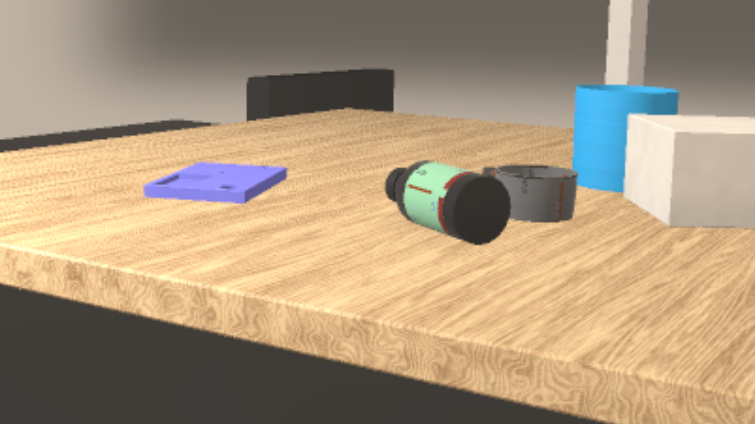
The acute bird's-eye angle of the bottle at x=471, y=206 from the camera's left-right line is 60 degrees.
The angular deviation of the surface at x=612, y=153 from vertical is 1 degree.
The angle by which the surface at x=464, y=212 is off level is 90 degrees.
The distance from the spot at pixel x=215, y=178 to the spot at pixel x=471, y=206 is 29.8 centimetres.
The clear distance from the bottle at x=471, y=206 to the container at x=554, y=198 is 5.2 centimetres.
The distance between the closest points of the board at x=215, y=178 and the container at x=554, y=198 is 21.3 centimetres.
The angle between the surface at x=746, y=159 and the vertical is 0 degrees.
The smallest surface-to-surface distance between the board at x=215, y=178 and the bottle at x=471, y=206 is 12.7 centimetres.
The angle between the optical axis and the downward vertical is 79 degrees.
